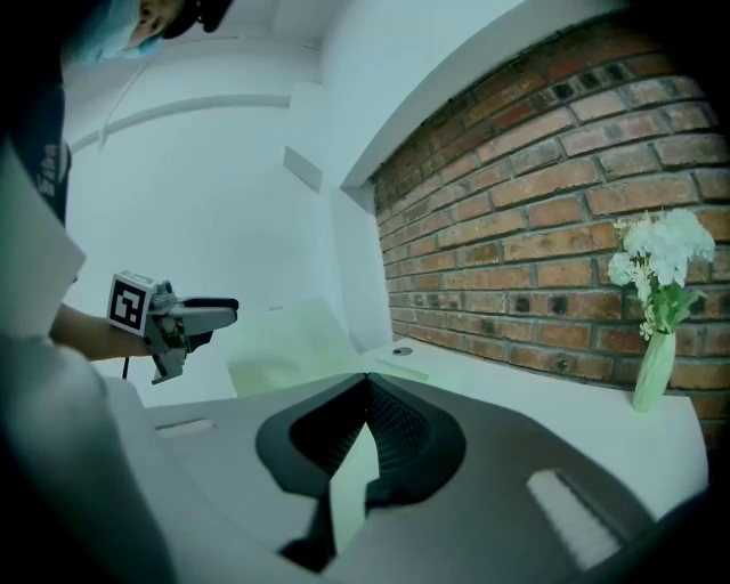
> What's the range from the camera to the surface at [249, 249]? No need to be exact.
25 inches.
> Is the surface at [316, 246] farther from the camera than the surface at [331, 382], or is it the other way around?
The surface at [316, 246].
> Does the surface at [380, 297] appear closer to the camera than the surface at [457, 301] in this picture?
No.
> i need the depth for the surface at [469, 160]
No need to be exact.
13 inches.
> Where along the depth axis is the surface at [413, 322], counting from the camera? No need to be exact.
24 inches.
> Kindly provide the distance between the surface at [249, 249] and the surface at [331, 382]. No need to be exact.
30 inches.
